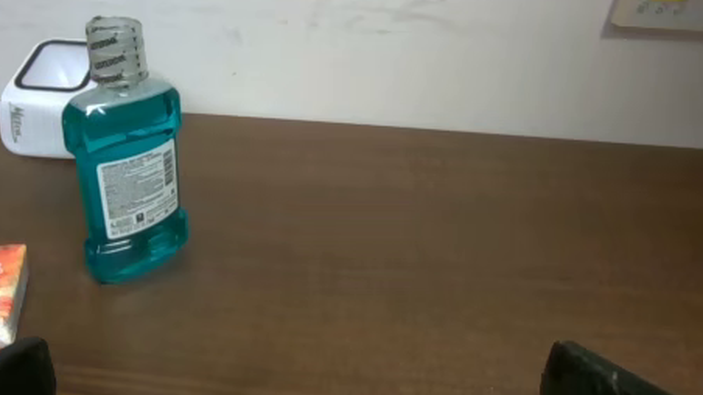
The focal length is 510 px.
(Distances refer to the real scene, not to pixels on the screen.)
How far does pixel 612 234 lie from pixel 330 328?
29.1 centimetres

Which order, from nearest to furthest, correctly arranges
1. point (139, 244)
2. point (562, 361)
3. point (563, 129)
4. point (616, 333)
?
point (562, 361), point (139, 244), point (616, 333), point (563, 129)

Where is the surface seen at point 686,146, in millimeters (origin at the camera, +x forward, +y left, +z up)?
(695, -429, 66)

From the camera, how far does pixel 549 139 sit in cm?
66.2

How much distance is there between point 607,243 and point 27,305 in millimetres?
462

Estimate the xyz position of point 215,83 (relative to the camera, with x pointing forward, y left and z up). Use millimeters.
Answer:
(603, 168, 141)

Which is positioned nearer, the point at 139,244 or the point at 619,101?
the point at 139,244

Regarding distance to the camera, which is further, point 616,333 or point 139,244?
point 616,333

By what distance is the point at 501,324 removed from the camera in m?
0.36

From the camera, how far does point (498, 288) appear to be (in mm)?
392

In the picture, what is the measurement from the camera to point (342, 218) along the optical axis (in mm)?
448

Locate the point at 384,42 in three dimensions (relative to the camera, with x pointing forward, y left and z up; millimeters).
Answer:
(595, -38, 182)

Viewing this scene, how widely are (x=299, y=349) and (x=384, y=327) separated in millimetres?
61

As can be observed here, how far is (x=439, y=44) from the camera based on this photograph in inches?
23.69

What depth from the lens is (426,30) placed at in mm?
592

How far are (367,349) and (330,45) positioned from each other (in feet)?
1.26

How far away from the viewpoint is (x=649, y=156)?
65.2 centimetres

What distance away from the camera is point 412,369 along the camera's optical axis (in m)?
0.31

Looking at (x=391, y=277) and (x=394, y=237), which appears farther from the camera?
(x=394, y=237)

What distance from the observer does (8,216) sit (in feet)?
1.28

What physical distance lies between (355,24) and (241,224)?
11.45 inches

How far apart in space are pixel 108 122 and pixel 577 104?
569 millimetres

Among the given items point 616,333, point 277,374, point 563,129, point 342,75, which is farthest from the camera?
point 563,129
